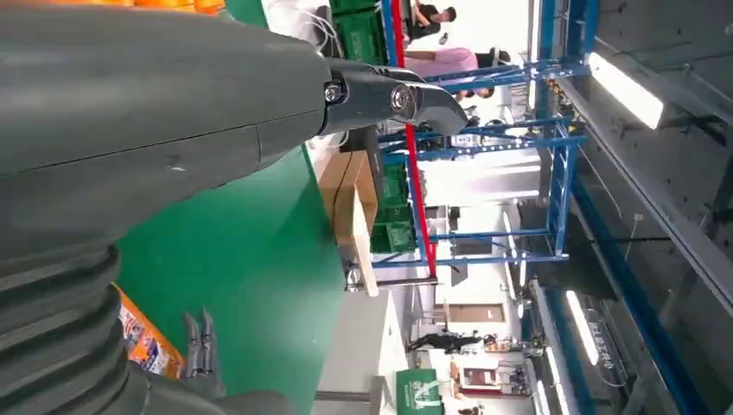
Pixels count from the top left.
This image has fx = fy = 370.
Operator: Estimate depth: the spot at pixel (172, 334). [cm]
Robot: ~47.8 centimetres
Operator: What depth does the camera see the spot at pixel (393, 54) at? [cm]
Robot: ~221.0 centimetres
